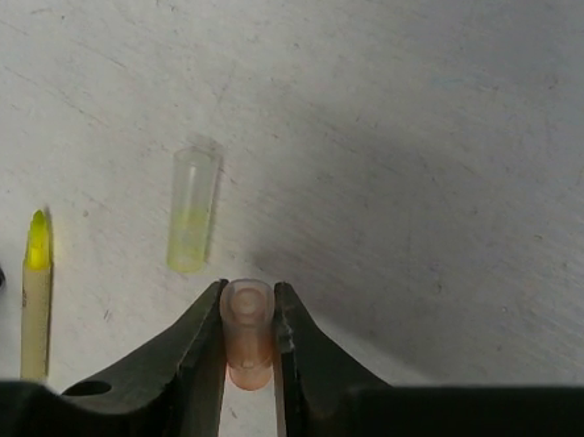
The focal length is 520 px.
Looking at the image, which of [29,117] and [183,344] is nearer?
[183,344]

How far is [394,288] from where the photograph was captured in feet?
0.463

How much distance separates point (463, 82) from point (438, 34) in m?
0.012

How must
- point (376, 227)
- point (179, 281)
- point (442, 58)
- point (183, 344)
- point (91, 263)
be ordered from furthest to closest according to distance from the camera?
point (91, 263) → point (179, 281) → point (376, 227) → point (442, 58) → point (183, 344)

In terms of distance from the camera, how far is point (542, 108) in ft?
0.362

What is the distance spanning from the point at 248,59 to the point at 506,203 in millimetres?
75

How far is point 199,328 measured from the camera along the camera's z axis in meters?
0.105

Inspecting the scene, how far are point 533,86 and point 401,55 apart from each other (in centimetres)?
2.9

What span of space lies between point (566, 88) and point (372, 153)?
0.044 metres

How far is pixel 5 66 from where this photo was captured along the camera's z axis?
190 mm

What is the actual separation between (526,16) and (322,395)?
8.6cm

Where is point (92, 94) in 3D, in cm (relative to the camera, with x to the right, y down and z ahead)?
(-6.7, -4.2, 17.2)

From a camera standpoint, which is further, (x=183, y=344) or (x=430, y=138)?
(x=430, y=138)

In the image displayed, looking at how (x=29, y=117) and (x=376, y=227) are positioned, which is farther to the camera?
(x=29, y=117)

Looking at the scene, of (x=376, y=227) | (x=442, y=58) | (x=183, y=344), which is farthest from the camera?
(x=376, y=227)

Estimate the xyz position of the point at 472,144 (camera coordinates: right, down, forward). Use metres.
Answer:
(0.041, -0.017, 0.119)

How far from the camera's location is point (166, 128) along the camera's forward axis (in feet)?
0.529

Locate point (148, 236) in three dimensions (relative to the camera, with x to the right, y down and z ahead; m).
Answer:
(-0.051, 0.006, 0.182)

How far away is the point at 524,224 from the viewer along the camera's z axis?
11.9 cm

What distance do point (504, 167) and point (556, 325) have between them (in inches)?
1.59

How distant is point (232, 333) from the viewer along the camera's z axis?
0.129 metres

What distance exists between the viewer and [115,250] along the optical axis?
0.194m

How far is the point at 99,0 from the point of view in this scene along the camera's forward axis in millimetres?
157
